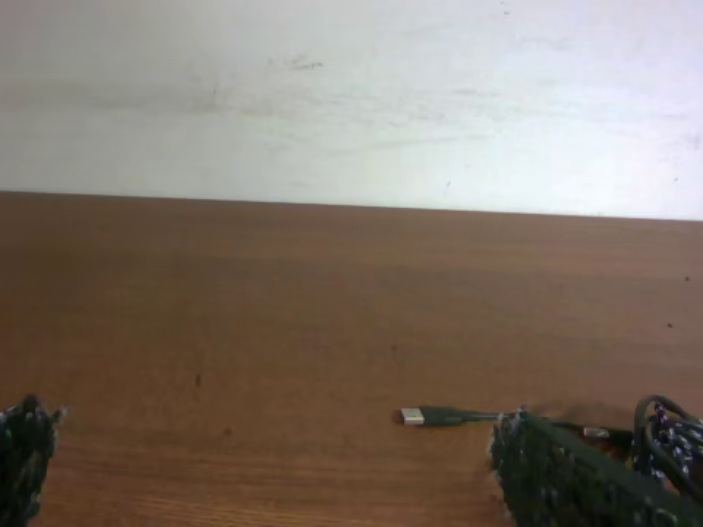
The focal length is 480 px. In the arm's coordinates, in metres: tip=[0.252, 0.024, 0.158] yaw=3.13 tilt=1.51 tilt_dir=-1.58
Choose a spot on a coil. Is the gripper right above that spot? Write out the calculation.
Coil: at (692, 438)
Where the gripper would land: below the picture
Gap right in the picture ≈ 0.240 m
Gap up in the picture ≈ 0.126 m
Picture right, in the arm's axes = (cos(yaw), sin(yaw)) = (cos(3.13), sin(3.13)) = (-1.000, 0.012)
Picture up, in the arm's axes = (-sin(yaw), cos(yaw)) = (-0.012, -1.000)
Move = gap right × picture right + gap up × picture up = 0.240 × (-1.000, 0.012) + 0.126 × (-0.012, -1.000) = (-0.242, -0.123) m
Target = tip + move = (0.252, 0.024) + (-0.242, -0.123) = (0.010, -0.099) m
Distance to move = √((-0.242)² + (-0.123)²) = 0.271 m
Lined up (within 0.02 m)? 0.271 ≥ 0.02, so no
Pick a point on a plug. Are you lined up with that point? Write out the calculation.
Plug: at (425, 417)
Where the gripper would land: below the picture
Gap right in the picture ≈ 0.094 m
Gap up in the picture ≈ 0.160 m
Picture right, in the arm's axes = (cos(yaw), sin(yaw)) = (cos(3.13), sin(3.13)) = (-1.000, 0.012)
Picture up, in the arm's axes = (-sin(yaw), cos(yaw)) = (-0.012, -1.000)
Move = gap right × picture right + gap up × picture up = 0.094 × (-1.000, 0.012) + 0.160 × (-0.012, -1.000) = (-0.096, -0.159) m
Target = tip + move = (0.252, 0.024) + (-0.096, -0.159) = (0.156, -0.135) m
Distance to move = √((-0.096)² + (-0.159)²) = 0.186 m
Lined up (within 0.02 m)? 0.186 ≥ 0.02, so no
